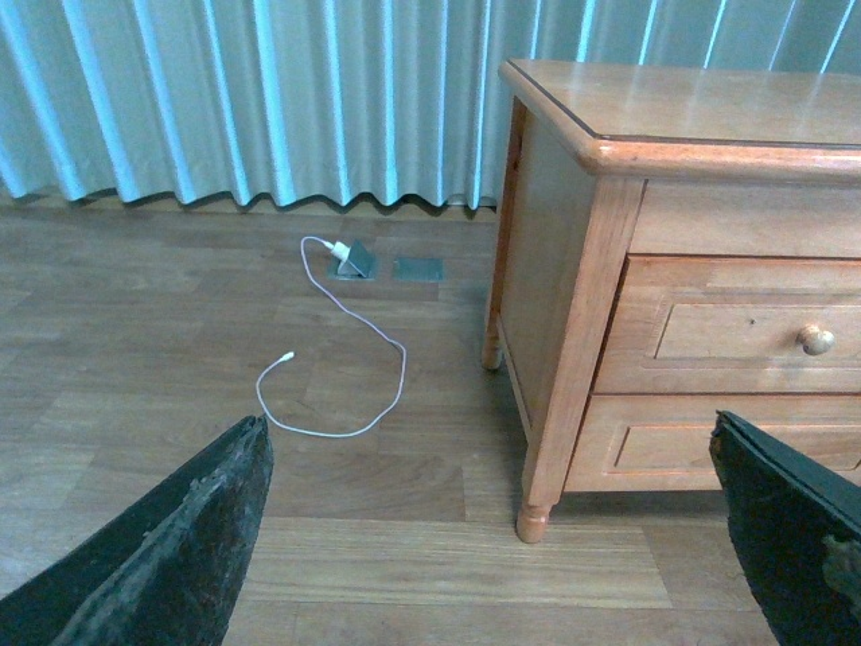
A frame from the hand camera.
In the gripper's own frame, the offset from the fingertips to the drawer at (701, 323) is 23 cm right, 16 cm down and 33 cm forward.
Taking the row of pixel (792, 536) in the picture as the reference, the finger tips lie above it.
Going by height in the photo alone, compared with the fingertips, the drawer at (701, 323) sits higher.
